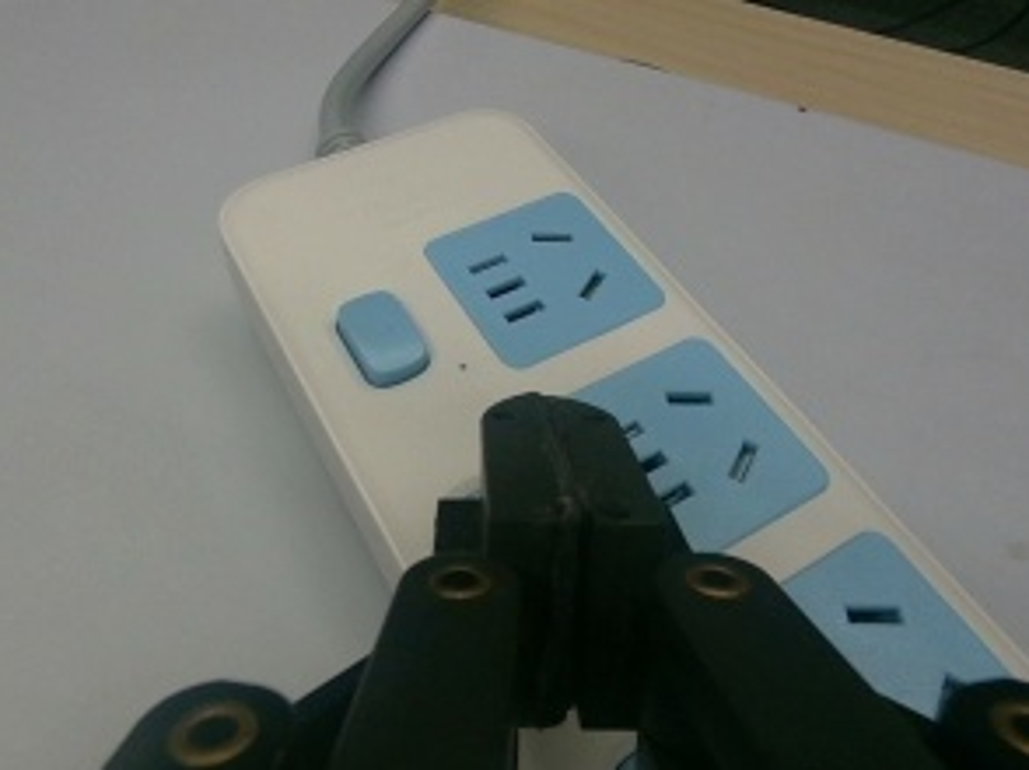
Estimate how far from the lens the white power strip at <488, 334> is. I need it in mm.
about 131 mm
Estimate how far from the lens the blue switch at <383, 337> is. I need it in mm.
about 128 mm
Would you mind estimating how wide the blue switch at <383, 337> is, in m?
about 0.012 m
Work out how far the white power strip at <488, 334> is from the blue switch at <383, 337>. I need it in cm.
about 1.8 cm
